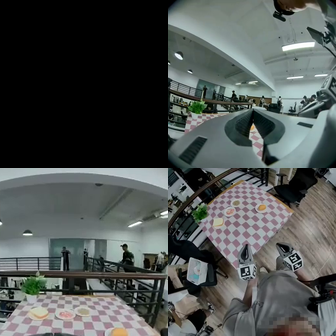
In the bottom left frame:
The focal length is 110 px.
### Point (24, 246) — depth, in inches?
roughly 226.2 inches

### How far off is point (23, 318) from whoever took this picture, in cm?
roughly 63.2 centimeters

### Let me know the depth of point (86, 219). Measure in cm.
roughly 603.9 centimeters

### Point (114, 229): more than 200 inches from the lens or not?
yep

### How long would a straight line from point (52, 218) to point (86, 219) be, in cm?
roughly 172.2 centimeters

